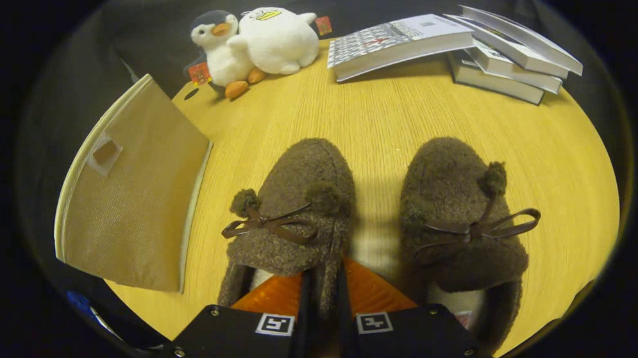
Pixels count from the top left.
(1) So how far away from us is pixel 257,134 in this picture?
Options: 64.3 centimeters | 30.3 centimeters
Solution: 30.3 centimeters
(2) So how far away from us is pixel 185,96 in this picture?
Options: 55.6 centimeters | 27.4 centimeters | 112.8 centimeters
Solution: 55.6 centimeters
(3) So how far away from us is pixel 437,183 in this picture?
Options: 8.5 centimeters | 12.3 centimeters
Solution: 12.3 centimeters
